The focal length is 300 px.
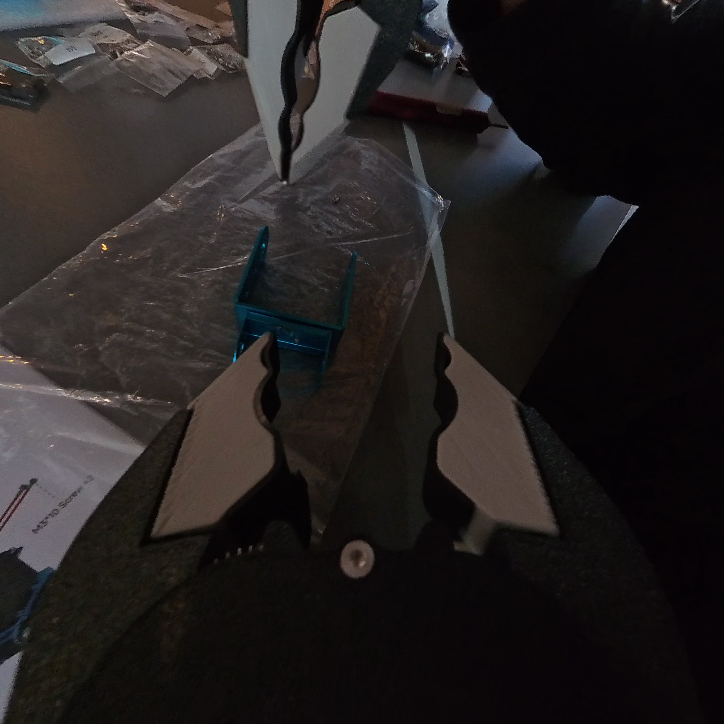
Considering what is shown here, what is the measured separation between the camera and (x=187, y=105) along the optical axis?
23.7 cm

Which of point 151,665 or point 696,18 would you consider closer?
point 151,665

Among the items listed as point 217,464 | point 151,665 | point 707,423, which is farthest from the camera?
point 707,423

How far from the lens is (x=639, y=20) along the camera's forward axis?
8.52 inches

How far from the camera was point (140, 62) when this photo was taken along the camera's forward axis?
236 mm

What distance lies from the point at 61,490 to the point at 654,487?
25.7cm

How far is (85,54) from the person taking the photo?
0.708ft

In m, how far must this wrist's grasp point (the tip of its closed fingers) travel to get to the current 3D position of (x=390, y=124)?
0.272

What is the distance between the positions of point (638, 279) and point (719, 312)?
5.2 cm

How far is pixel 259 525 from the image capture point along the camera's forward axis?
0.225 ft

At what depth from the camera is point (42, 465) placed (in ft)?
0.394

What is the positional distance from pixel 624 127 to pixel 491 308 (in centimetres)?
19.9

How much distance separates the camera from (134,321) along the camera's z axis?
0.154 meters

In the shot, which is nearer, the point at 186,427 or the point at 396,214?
the point at 186,427

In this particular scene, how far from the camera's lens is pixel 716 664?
121 millimetres

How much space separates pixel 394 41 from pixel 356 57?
0.019 meters

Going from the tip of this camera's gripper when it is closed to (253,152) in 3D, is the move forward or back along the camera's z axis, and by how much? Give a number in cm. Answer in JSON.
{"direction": "forward", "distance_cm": 8.0}

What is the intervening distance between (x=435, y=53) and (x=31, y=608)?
0.589 meters

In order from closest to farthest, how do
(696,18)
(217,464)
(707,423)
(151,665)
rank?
(151,665)
(217,464)
(707,423)
(696,18)

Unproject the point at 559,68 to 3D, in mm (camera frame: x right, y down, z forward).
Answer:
(152, -226, 234)

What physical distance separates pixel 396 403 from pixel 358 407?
2.3 centimetres

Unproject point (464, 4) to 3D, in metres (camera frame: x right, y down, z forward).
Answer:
(0.074, -0.257, 0.219)

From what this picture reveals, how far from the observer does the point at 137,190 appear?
190 millimetres

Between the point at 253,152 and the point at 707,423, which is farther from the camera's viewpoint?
the point at 253,152

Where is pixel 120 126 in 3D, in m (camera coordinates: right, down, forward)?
(-0.166, -0.162, 0.209)

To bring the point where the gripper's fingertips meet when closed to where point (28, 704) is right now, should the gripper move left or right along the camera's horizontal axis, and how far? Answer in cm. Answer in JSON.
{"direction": "left", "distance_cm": 4.4}

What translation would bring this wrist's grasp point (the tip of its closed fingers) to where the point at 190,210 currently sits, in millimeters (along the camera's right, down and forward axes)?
(-109, -83, 41)
